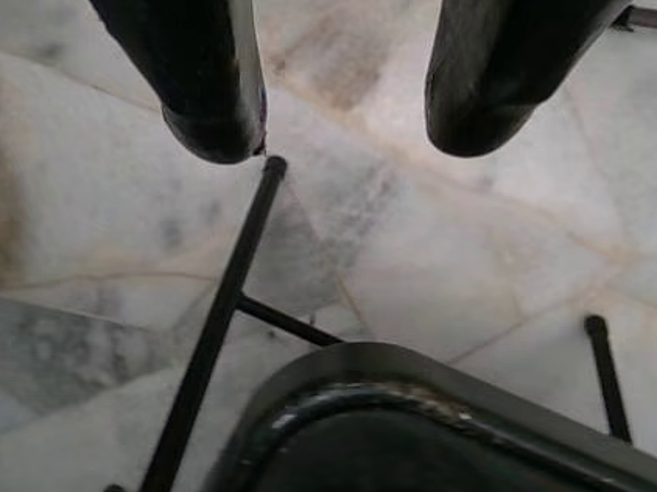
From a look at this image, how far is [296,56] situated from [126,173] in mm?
226

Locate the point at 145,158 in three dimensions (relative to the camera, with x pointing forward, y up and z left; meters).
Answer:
(0.674, 0.097, 0.200)

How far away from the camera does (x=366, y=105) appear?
661mm

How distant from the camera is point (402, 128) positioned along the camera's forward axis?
66.9cm

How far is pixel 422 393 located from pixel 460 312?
18.02 inches

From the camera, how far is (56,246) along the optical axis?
0.693 meters

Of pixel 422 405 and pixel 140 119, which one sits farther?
pixel 140 119

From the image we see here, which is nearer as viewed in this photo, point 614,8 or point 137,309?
point 614,8

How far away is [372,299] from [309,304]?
0.230 feet

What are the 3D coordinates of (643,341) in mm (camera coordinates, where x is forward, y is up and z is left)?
(728, -108, -360)

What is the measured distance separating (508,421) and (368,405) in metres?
0.057

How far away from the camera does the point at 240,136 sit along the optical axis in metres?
0.100

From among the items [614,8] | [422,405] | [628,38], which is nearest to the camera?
[614,8]

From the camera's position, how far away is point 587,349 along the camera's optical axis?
727 millimetres

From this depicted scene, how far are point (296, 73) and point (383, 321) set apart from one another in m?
0.284

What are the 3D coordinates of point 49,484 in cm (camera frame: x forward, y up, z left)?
(79.1, -30.0, 35.1)

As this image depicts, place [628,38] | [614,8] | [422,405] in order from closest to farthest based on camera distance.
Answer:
1. [614,8]
2. [422,405]
3. [628,38]

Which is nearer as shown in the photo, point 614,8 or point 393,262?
point 614,8

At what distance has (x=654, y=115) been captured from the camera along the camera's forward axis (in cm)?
66.8

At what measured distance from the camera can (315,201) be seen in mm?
678

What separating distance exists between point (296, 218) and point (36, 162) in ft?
0.957

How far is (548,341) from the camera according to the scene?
71.9 centimetres

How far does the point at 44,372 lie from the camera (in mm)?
732
